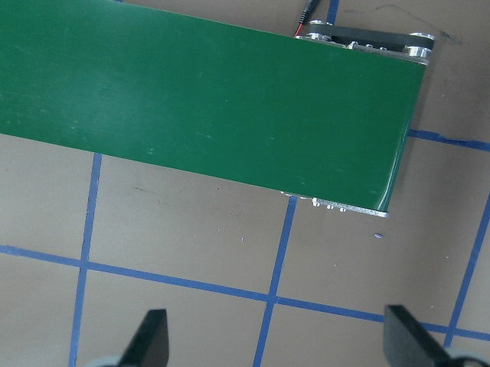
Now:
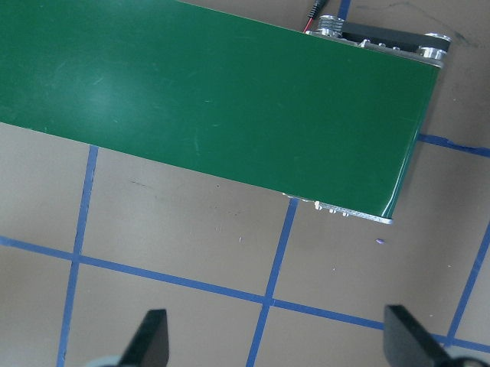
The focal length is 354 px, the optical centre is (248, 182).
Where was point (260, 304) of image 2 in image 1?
[265, 302]
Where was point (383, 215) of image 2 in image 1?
[378, 209]
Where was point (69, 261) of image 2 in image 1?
[77, 268]
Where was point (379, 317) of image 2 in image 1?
[380, 311]
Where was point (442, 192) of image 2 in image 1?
[437, 185]
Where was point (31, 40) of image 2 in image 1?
[35, 56]
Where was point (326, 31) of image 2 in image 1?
[316, 35]
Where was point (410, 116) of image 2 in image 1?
[400, 112]
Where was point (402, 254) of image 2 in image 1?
[400, 248]
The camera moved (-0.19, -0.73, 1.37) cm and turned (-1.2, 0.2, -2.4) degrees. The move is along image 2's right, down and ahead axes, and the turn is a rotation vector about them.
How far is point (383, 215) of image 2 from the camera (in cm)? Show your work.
Match in image 1: (378, 209)
Lens distortion: small
Corrected for the turn = (378, 209) rotated by (1.2, -0.2, 2.4) degrees = (375, 207)
Shift in x = 375 - 383 = -8 px, too small to triangulate
Depth ≈ 35.2 cm
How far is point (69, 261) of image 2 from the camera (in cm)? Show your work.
Match in image 1: (77, 268)
Lens distortion: small
Corrected for the turn = (77, 268) rotated by (1.2, -0.2, 2.4) degrees = (73, 253)
Shift in y = 253 - 261 = -8 px, too small to triangulate
Depth ≈ 44.4 cm
